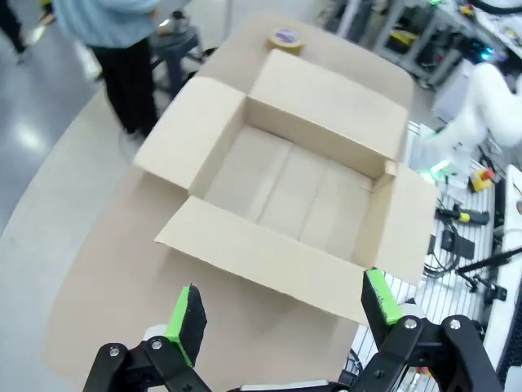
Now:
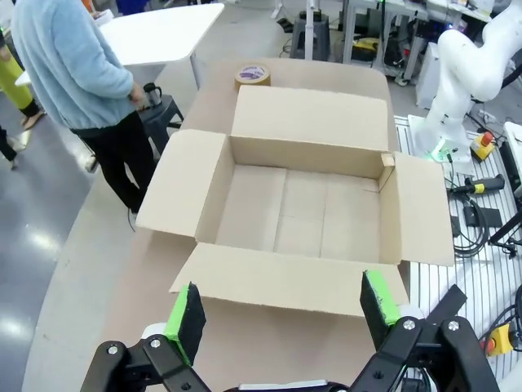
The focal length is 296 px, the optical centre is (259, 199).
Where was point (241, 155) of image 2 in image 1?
[253, 117]
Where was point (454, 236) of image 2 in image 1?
[427, 254]
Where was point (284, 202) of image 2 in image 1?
[280, 175]
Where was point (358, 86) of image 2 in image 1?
[384, 82]
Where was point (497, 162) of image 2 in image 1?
[488, 199]
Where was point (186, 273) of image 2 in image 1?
[173, 225]
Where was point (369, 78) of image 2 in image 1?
[397, 81]
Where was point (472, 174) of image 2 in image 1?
[462, 201]
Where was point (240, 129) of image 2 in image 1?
[259, 92]
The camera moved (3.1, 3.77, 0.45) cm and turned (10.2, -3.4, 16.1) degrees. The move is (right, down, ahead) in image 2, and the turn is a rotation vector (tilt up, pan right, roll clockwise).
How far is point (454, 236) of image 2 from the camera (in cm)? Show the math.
Match in image 1: (427, 254)
Lens distortion: too large to triangulate
Estimated depth ≈ 70.8 cm
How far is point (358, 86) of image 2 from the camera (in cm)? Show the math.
Match in image 1: (384, 82)
Lens distortion: too large to triangulate
Estimated depth ≈ 85.0 cm
